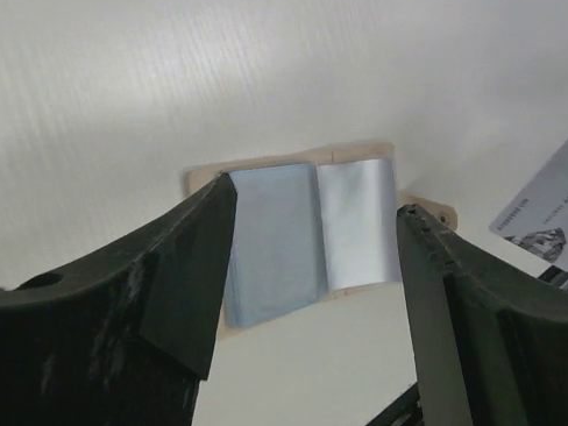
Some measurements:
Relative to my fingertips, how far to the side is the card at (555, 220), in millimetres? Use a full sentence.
To line the gripper up with the card at (555, 220), it needs to move 121mm right.
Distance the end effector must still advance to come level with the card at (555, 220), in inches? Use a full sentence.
Measured along the approach axis, the fingertips are short of the card at (555, 220) by 1.7in.
